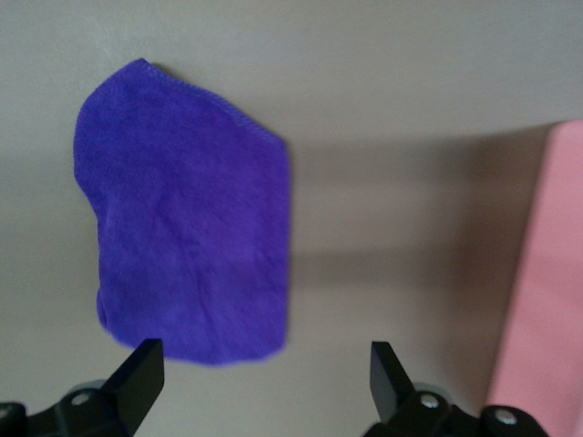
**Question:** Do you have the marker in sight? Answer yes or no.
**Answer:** No

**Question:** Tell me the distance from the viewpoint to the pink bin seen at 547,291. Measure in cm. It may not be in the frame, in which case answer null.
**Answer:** 29.6 centimeters.

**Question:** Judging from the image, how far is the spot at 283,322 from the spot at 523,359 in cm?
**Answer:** Best guess: 22.2 centimeters.

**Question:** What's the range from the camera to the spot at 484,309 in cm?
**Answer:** About 30.4 centimeters from the camera.

